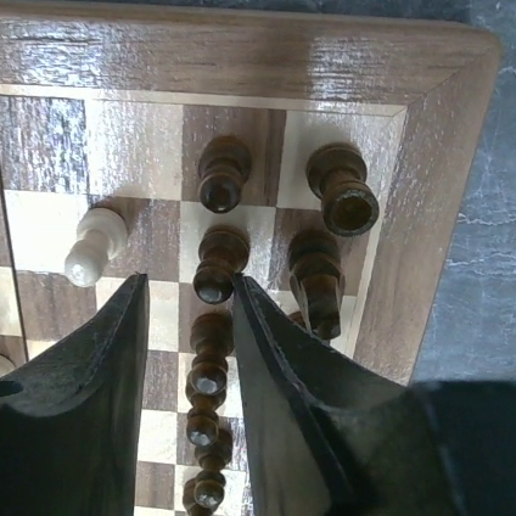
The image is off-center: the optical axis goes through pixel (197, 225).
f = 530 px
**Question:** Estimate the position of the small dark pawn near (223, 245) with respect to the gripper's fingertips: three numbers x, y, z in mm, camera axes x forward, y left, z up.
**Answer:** (14, -10, 11)

